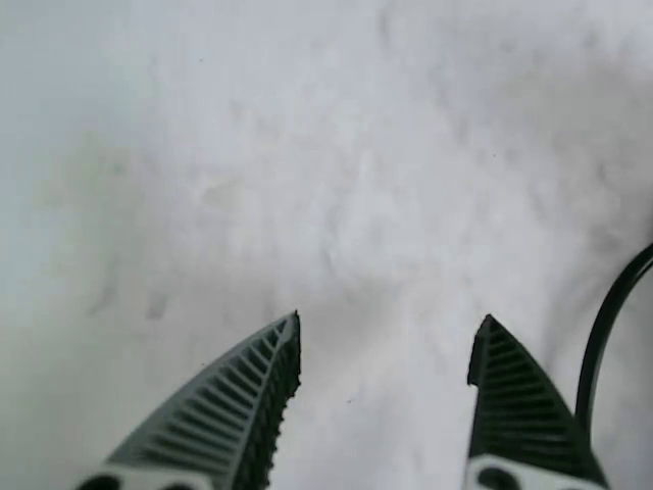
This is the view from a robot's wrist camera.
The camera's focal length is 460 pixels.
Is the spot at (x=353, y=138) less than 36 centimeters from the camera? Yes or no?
yes
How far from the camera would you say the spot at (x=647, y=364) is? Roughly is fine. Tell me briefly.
About 14 centimeters from the camera.
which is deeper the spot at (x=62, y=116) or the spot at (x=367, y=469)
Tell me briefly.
The spot at (x=62, y=116) is the farther one.
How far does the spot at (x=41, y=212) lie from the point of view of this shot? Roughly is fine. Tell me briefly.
Close to 17 centimeters.
